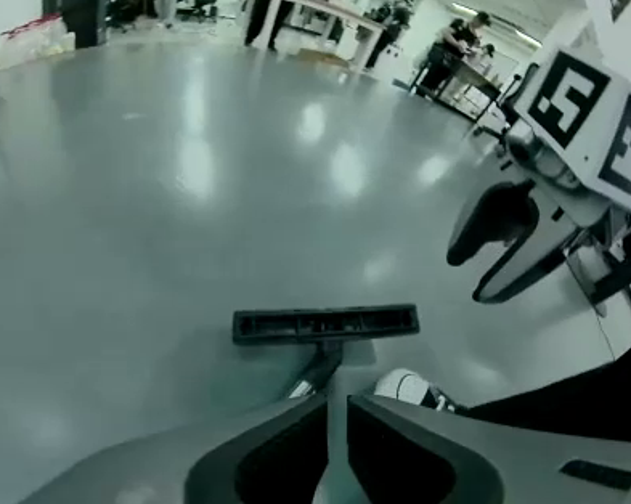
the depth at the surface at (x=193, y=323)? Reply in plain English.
I'd estimate 322 millimetres.
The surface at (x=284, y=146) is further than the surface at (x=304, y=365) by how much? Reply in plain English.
The surface at (x=284, y=146) is 352 millimetres farther back.
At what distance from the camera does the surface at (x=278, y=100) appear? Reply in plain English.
Depth: 905 millimetres.
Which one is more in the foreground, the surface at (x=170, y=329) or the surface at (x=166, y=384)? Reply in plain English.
The surface at (x=166, y=384) is the nearer one.
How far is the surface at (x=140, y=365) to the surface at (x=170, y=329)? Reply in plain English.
About 63 millimetres apart.
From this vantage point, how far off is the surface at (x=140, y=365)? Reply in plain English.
Estimated at 266 millimetres.
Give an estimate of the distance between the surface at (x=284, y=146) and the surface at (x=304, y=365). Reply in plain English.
I'd say 586 millimetres.
